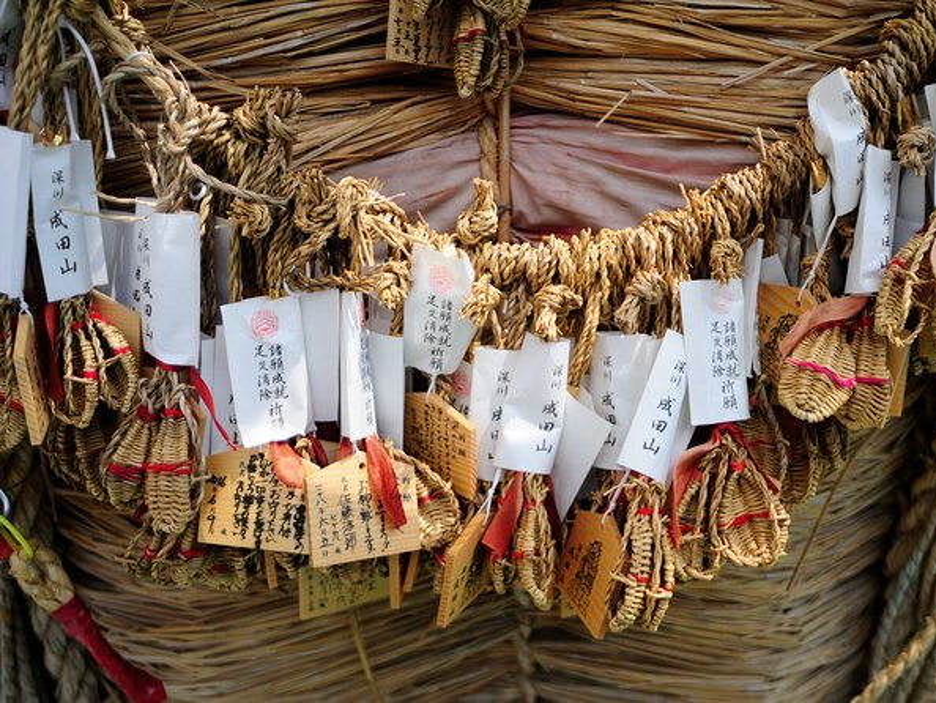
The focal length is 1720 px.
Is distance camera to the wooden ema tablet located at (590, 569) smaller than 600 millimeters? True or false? false
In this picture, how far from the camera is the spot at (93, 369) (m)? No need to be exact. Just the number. 1.10
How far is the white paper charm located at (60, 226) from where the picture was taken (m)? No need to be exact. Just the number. 1.11
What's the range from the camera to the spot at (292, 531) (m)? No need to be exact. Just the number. 1.12
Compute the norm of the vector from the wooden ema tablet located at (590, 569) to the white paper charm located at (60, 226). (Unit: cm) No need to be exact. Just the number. 42
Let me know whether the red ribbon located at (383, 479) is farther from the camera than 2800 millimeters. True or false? false
